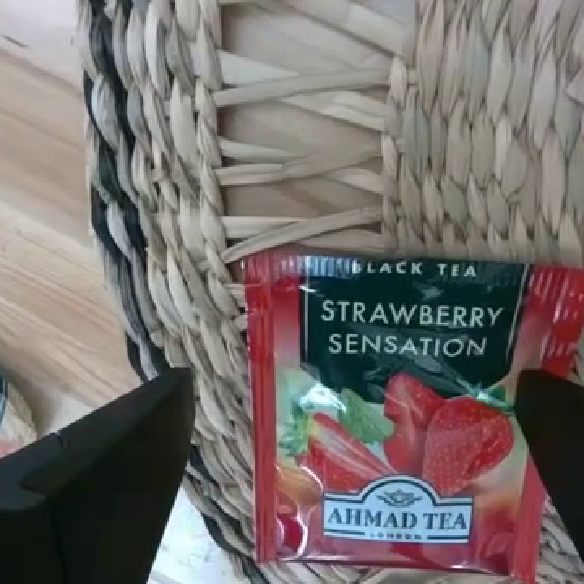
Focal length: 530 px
my fingertips and the red strawberry sachet at pixel (412, 412): how far apart? 1.2 centimeters
